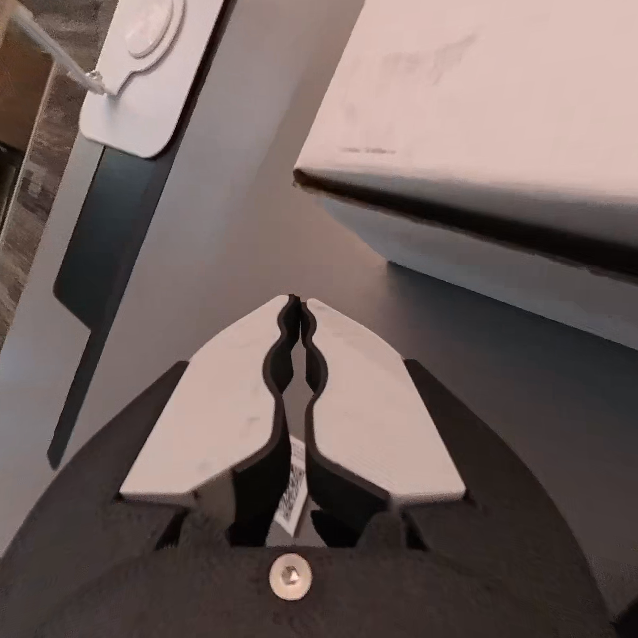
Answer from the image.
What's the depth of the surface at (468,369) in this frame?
Roughly 18.0 centimetres.

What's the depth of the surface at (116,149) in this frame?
Roughly 34.3 centimetres.

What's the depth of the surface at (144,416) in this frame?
Roughly 7.7 centimetres.

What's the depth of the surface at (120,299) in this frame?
Roughly 31.7 centimetres.

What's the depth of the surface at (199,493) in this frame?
Roughly 6.3 centimetres.

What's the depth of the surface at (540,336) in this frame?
Roughly 16.9 centimetres.

